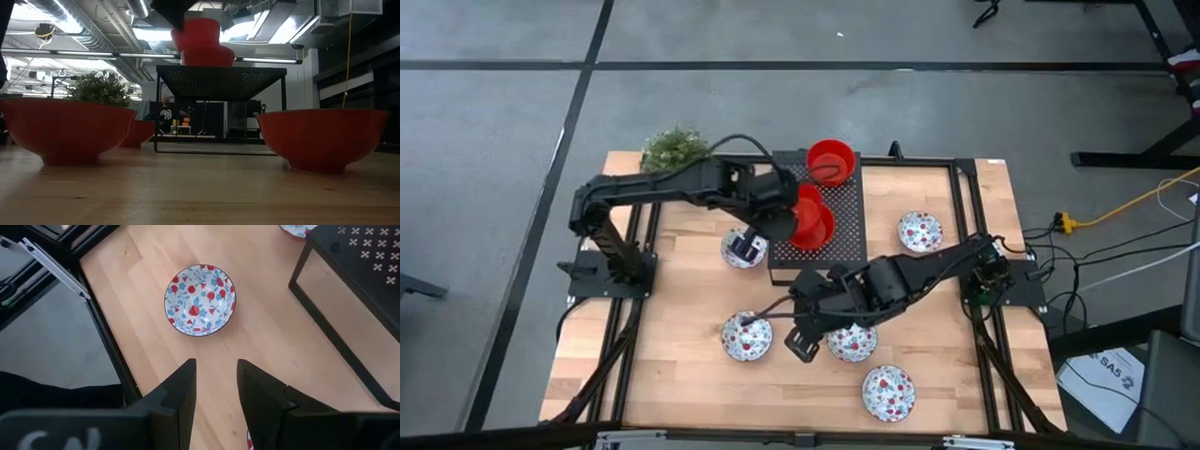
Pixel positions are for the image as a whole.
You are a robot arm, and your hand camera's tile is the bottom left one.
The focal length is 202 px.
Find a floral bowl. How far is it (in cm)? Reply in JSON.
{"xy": [200, 299], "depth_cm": 37.7}
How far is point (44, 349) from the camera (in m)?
1.573
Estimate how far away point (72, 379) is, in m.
1.464
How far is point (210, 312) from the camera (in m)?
0.370
